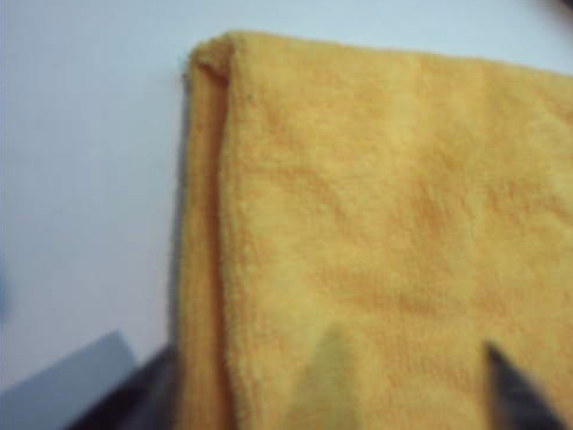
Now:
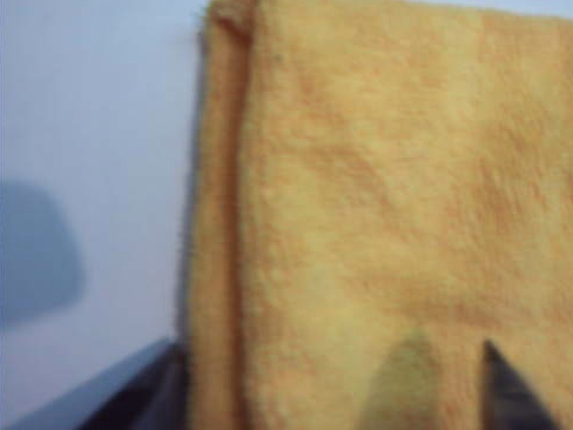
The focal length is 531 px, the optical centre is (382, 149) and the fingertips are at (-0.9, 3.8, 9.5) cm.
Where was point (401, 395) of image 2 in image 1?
[353, 369]
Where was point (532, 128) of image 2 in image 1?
[460, 151]
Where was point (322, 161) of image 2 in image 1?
[286, 179]
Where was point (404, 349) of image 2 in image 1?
[355, 331]
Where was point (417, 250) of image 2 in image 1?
[365, 251]
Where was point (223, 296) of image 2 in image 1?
[208, 288]
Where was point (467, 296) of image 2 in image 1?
[407, 288]
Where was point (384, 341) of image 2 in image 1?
[339, 324]
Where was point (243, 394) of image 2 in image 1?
[225, 364]
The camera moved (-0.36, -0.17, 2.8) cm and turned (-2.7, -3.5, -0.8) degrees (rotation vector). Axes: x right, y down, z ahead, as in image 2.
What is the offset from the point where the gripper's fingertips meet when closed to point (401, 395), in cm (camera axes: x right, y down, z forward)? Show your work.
In image 1: (353, 369)
Lens distortion: small
With the camera's turn undone = (353, 369) rotated by (2.7, 3.5, 0.8) degrees = (383, 340)
Disparity in y = 340 - 395 = -55 px
Pixels from centre = 340 - 149 = 191 px
Depth = (focal length × move down - pixels from centre × move ahead) / disparity = (531 × (-0.17) - 191 × 2.8) / (-55) = (-90.27 - 534.8) / (-55) = -625.07 / (-55) = 11.4 cm
Right of the camera = (x - centre x) × depth / focal length = (401 - 382) × 11.4 / 531 = 0.4 cm
Down from the camera = (y - centre y) × depth / focal length = (395 - 149) × 11.4 / 531 = 5.3 cm
Offset = (right, down, depth) - fingertips = (0.4, 5.3, 11.4) - (-0.9, 3.8, 9.5) = (1.3, 1.5, 1.9) cm
Is that point where the fingertips would close? no
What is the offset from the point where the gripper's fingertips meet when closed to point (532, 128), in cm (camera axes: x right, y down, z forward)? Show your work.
In image 1: (460, 151)
Lens distortion: small
With the camera's turn undone = (460, 151) rotated by (2.7, 3.5, 0.8) degrees = (494, 127)
Disparity in x = 494 - 532 = -38 px
Pixels from centre = 494 - 382 = 112 px
Depth = (focal length × move right - pixels from centre × move ahead) / disparity = (531 × (-0.36) - 112 × 2.8) / (-38) = (-191.16 - 313.6) / (-38) = -504.76 / (-38) = 13.3 cm
Right of the camera = (x - centre x) × depth / focal length = (532 - 382) × 13.3 / 531 = 3.8 cm
Down from the camera = (y - centre y) × depth / focal length = (128 - 149) × 13.3 / 531 = -0.5 cm
Offset = (right, down, depth) - fingertips = (3.8, -0.5, 13.3) - (-0.9, 3.8, 9.5) = (4.7, -4.3, 3.8) cm
Is that point where the fingertips would close? no
